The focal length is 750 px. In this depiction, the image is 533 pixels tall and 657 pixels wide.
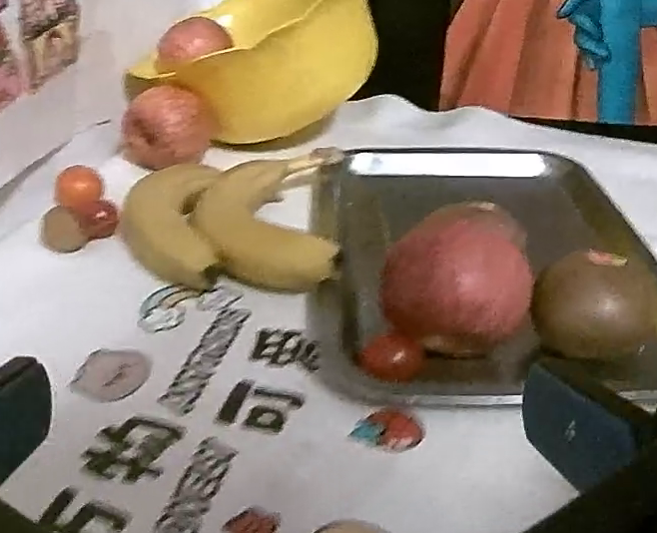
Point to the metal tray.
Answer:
(592, 198)

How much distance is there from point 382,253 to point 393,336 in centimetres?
12.3

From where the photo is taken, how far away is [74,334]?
1.157 feet

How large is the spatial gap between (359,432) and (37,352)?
15.7 centimetres

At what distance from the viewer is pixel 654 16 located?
3.155ft

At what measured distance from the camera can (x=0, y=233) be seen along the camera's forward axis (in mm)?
434

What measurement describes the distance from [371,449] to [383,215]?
232 mm

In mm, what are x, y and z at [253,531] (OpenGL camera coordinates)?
(-26, -96, -254)

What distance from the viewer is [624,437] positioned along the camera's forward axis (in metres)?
0.101

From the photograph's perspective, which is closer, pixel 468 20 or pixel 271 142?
pixel 271 142

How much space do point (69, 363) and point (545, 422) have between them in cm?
25.9

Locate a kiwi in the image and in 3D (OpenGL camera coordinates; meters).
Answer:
(599, 303), at (0.128, -0.020, -0.334)

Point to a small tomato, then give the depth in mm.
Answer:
(389,357), 329 mm

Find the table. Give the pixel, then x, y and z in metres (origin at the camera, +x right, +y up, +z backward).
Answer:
(489, 491), at (0.063, -0.089, -0.277)

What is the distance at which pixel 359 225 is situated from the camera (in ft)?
1.594

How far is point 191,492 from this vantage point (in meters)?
0.268

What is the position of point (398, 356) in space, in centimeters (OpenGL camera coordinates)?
(3.2, -4.1, -33.0)

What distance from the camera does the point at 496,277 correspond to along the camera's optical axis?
0.324 meters

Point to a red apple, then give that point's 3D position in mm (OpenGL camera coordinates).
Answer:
(458, 294), at (57, -13, -323)

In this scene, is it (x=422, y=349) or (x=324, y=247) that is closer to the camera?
(x=422, y=349)

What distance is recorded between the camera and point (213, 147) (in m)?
0.602

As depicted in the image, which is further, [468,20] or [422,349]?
[468,20]
